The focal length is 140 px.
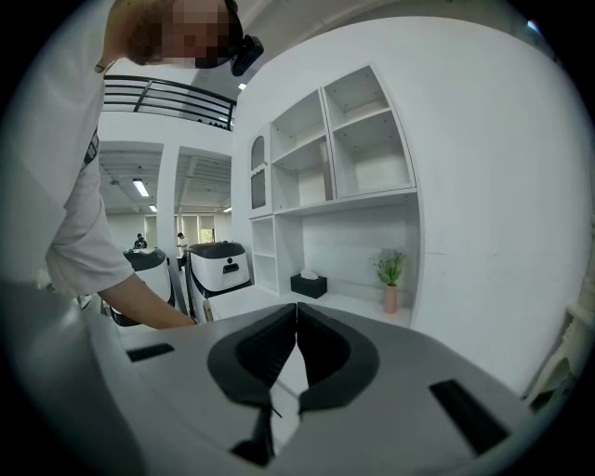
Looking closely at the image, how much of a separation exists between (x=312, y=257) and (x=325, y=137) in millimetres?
704

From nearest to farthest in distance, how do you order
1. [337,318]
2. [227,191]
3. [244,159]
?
[337,318] < [244,159] < [227,191]

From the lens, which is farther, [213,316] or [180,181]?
[180,181]

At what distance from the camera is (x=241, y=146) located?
1.591 metres

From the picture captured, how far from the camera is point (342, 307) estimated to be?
2.098 ft

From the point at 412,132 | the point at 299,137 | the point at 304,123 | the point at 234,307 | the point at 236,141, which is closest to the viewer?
the point at 412,132

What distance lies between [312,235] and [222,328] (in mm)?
875

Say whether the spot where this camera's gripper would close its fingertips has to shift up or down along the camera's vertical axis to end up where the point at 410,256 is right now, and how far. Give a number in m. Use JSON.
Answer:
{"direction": "down", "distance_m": 0.045}

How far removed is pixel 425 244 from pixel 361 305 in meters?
0.443

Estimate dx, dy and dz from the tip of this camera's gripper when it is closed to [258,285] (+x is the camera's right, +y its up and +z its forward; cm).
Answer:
(-28.1, -32.5, 88.0)

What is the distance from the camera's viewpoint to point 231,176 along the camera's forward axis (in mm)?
1789

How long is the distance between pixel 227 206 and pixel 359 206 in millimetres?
5525

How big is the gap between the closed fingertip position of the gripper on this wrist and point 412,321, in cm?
53.5

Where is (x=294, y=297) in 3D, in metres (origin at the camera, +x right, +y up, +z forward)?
(-0.021, -0.372, 0.799)

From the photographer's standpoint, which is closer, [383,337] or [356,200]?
[383,337]

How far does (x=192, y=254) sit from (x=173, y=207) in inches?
29.71

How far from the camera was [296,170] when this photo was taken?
91.9cm

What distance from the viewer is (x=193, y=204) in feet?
14.398

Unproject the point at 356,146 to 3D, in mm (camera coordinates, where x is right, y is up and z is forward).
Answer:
(300, 452, 616)

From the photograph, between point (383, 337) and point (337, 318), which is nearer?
point (383, 337)

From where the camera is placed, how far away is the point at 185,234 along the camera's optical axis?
457.1cm

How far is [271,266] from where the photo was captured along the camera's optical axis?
3.455 feet

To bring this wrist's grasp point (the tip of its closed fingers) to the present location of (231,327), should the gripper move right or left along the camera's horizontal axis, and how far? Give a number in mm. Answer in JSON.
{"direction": "left", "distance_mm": 29}

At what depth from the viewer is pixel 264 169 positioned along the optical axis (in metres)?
0.835

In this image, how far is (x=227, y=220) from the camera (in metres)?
5.735

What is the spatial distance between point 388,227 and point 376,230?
6.2 centimetres

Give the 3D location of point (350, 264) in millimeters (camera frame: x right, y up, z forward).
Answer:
(300, -166, 753)
